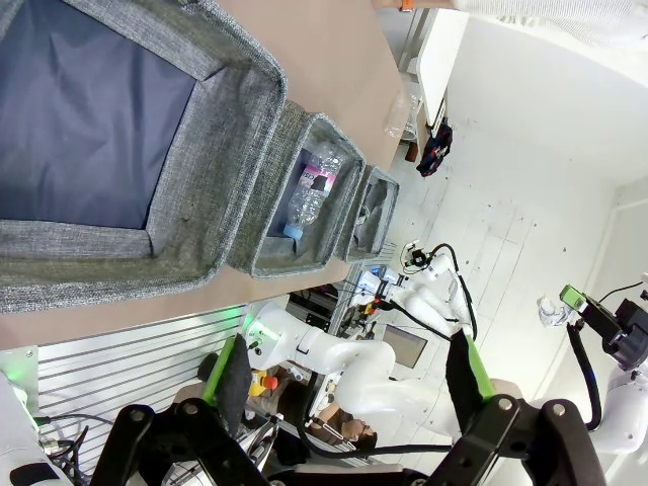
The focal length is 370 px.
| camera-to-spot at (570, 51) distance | 1.53m |
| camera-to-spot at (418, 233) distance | 3.67m |
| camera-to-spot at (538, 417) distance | 0.09m |
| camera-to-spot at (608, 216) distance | 2.97m |
